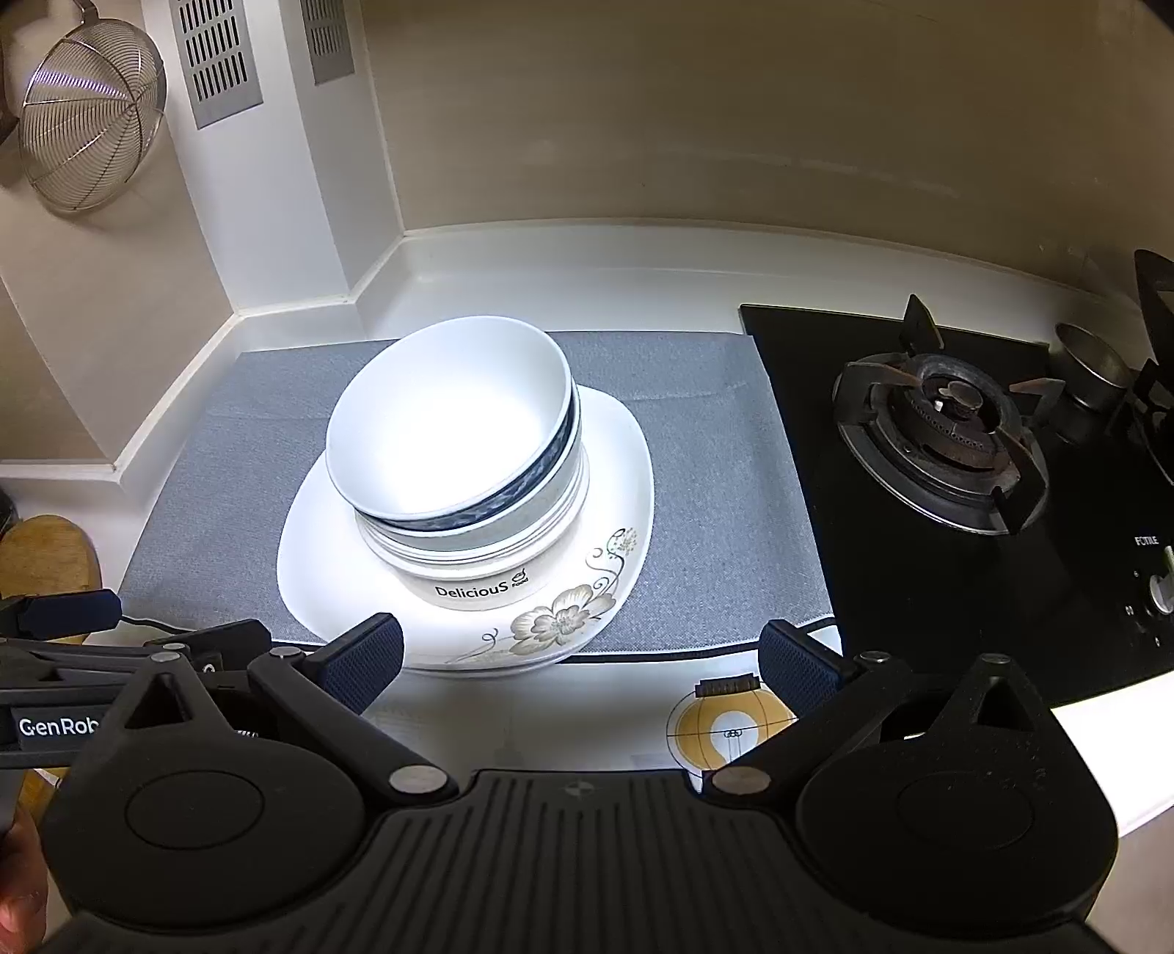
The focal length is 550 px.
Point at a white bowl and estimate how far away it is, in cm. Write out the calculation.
Location: (462, 405)
Edges: (334, 483), (560, 350)
Size in the image = √((560 − 334)² + (483 − 350)²) = 262 px
Real size ≈ 10.9 cm
Depth = focal length × real size / size in the image = 550 × 10.9 / 262 = 22.9 cm
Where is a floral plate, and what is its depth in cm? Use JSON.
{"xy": [332, 581], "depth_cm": 26.0}
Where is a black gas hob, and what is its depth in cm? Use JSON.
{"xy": [1033, 561], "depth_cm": 28.6}
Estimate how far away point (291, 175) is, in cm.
36.7
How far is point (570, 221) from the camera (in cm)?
54.0
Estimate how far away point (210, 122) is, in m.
0.315
